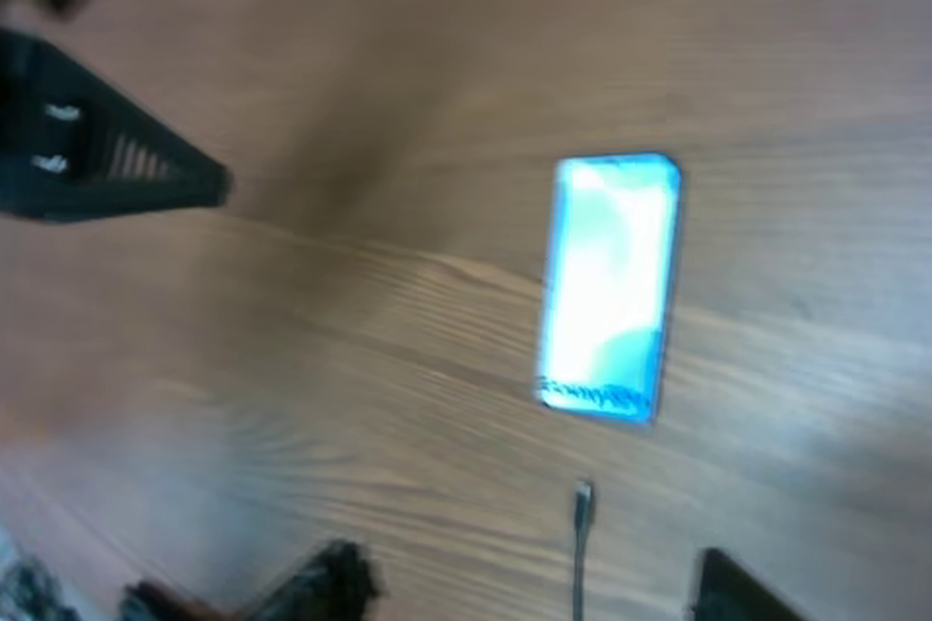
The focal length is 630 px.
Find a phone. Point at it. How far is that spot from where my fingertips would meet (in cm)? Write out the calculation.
Where the fingertips would meet: pixel (534, 577), depth ≈ 9.5 cm
Phone: pixel (616, 191), depth ≈ 38.8 cm
Ahead = object depth − fingertip depth = 38.8 − 9.5 = 29.3 cm
Right of the fingertips ≈ 5.0 cm
Down from the fingertips ≈ -13.0 cm
Total distance = √(ahead² + right² + down²) = √(29.3² + 5.0² + (-13.0)²) = 32.4 cm
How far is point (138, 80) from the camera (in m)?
0.69
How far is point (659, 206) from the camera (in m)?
0.37
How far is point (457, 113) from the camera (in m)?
0.47
